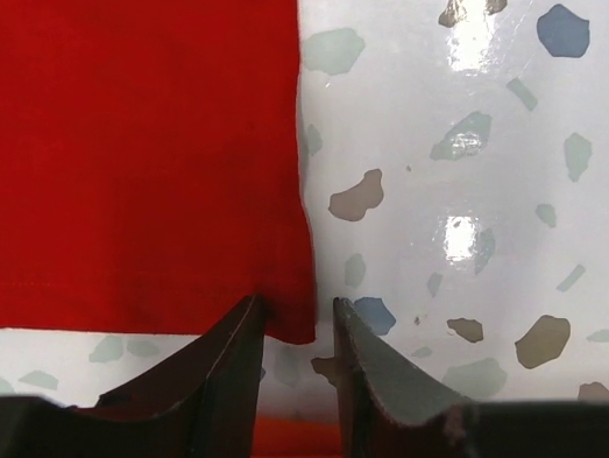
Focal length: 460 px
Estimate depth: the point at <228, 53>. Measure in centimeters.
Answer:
12.8 centimeters, roughly.
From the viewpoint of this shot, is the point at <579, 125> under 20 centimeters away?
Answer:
yes
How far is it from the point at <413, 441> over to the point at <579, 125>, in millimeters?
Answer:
My estimate is 120 millimeters.
